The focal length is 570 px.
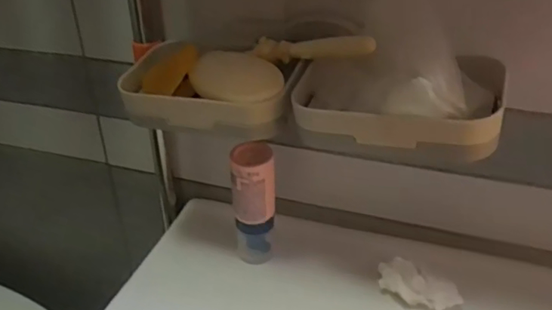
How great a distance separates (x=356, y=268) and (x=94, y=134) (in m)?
0.295

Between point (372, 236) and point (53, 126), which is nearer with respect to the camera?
point (372, 236)

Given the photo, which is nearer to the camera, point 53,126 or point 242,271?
point 242,271

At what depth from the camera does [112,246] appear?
662mm

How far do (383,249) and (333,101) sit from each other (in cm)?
17.4

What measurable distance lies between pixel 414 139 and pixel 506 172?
0.135 meters

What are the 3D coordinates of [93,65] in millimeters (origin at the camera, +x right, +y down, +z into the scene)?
(-176, -86, 537)

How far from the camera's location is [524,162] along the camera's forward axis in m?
0.432

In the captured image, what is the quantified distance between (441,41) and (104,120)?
0.352 m

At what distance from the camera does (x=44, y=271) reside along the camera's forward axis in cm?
78.1

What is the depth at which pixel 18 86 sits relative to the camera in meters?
0.577

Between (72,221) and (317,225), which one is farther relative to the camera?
(72,221)

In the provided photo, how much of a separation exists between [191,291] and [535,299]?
27.5 cm

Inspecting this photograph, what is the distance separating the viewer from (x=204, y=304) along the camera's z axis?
1.511 feet

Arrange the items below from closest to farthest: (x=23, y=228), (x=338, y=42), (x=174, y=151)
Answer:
(x=338, y=42)
(x=174, y=151)
(x=23, y=228)

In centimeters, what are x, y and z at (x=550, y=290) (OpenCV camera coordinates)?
(21.8, 10.8, 46.6)

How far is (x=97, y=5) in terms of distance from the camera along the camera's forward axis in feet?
1.639

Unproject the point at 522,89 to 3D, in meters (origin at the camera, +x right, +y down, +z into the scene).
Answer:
(0.173, -0.046, 0.408)

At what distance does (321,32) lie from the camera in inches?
16.86

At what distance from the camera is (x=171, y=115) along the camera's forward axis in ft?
1.278

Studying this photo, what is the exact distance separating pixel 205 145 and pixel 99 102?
0.372 feet

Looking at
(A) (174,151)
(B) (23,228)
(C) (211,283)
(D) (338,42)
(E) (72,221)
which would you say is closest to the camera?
(D) (338,42)

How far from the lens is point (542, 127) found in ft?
1.366
